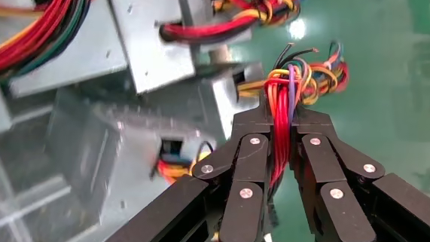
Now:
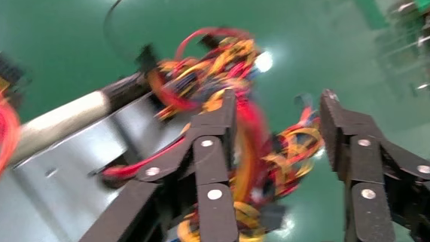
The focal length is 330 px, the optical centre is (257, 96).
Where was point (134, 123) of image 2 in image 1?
[194, 3]
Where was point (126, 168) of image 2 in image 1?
[179, 32]
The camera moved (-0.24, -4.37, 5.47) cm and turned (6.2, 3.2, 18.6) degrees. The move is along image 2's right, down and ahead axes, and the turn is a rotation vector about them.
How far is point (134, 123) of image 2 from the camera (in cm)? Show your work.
Match in image 1: (194, 3)
Lens distortion: small
Without the rotation = (194, 3) rotated by (-6.2, -3.2, -18.6) degrees = (156, 66)
Parallax in y = 66 − 123 = -57 px
Pixels from centre = 66 − 96 = -30 px
Depth = (focal length × move down − pixels from centre × move ahead) / parallax = (330 × (-4.37) − (-30) × 5.47) / (-57) = (-1442.1 − (-164.1)) / (-57) = -1278 / (-57) = 22.4 cm
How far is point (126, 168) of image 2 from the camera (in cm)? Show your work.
Match in image 1: (179, 32)
Lens distortion: small
Without the rotation = (179, 32) rotated by (-6.2, -3.2, -18.6) degrees = (150, 98)
Parallax in y = 98 − 168 = -70 px
Pixels from centre = 98 − 96 = 2 px
Depth = (focal length × move down − pixels from centre × move ahead) / parallax = (330 × (-4.37) − 2 × 5.47) / (-70) = (-1442.1 − 10.94) / (-70) = -1453.04 / (-70) = 20.8 cm
